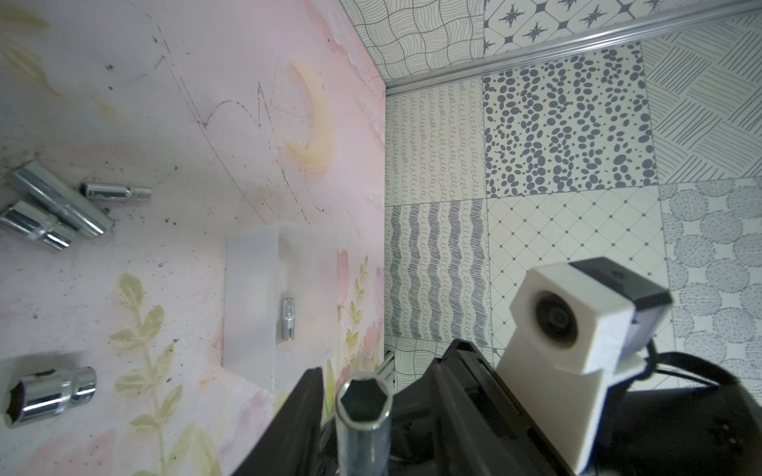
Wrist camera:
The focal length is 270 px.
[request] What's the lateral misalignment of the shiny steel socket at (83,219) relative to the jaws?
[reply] 18.2 cm to the left.
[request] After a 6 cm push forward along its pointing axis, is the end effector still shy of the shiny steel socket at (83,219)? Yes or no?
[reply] Yes.
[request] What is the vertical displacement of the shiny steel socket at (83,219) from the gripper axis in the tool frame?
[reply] 2.0 cm up.
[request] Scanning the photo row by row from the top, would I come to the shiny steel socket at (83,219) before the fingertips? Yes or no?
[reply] Yes.
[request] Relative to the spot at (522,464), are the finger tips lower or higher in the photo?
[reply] Higher.
